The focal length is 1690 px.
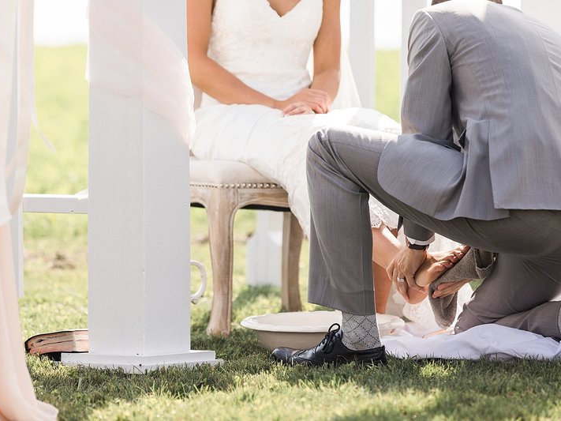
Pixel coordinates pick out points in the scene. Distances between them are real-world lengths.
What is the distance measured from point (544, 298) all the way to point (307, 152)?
893mm

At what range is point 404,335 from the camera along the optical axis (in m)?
5.29

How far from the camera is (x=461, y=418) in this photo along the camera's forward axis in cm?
318

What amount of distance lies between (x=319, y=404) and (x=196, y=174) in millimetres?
2949

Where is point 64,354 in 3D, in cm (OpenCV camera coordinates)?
(-60, 40, 465)

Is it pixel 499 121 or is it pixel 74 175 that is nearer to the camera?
pixel 499 121

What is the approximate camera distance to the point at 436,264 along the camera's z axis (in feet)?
16.2

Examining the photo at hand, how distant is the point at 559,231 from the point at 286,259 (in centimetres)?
369

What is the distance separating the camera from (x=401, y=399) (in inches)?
137

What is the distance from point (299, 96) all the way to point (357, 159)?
2.45 meters

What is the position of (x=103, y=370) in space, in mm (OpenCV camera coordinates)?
(-458, 415, 4368)

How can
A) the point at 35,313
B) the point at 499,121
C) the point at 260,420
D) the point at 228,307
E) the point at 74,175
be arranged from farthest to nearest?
the point at 74,175, the point at 35,313, the point at 228,307, the point at 499,121, the point at 260,420

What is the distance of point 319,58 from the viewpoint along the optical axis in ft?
24.1

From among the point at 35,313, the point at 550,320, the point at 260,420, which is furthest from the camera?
the point at 35,313

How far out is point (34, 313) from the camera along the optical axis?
717 cm

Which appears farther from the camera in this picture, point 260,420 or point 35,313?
point 35,313

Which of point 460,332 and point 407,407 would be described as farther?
point 460,332

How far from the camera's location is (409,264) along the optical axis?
482cm

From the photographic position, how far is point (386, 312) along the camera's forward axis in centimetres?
646

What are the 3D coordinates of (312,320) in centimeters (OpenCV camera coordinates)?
(11, 38, 577)

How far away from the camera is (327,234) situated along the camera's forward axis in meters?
4.48

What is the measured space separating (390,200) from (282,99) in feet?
8.68

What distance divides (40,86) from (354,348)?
871 inches
